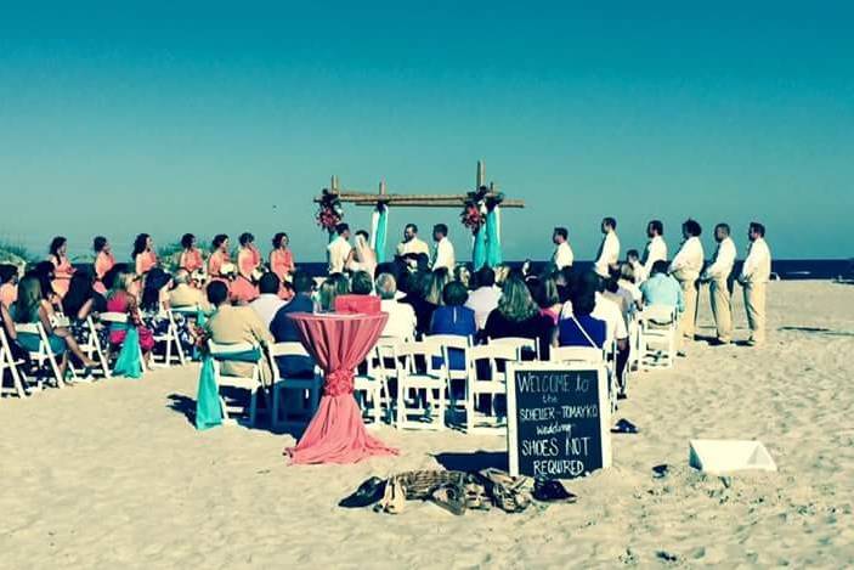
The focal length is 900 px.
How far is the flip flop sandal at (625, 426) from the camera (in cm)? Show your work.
Edge pixels: (612, 428), (638, 429)
Actual size ≈ 23.1 cm
Apparent size = sqrt((638 - 612)^2 + (429 - 428)^2) = 26 px
Distance from the camera = focal length * actual size / apparent size = 900 * 23.1 / 26 = 799.6 cm
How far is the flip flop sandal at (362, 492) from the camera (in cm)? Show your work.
Edge pixels: (348, 508), (385, 478)
Actual size ≈ 30.9 cm
Apparent size = sqrt((385 - 348)^2 + (508 - 478)^2) = 48 px
Distance from the camera = focal length * actual size / apparent size = 900 * 30.9 / 48 = 579.4 cm
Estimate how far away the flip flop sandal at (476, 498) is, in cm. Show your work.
Edge pixels: (466, 504), (492, 504)
Actual size ≈ 16.6 cm
Apparent size = 492 - 466 = 26 px
Distance from the camera = focal length * actual size / apparent size = 900 * 16.6 / 26 = 574.6 cm
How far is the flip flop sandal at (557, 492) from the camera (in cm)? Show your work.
Edge pixels: (532, 492), (576, 496)
Actual size ≈ 28.7 cm
Apparent size = sqrt((576 - 532)^2 + (496 - 492)^2) = 44 px
Distance from the camera = focal length * actual size / apparent size = 900 * 28.7 / 44 = 587.0 cm
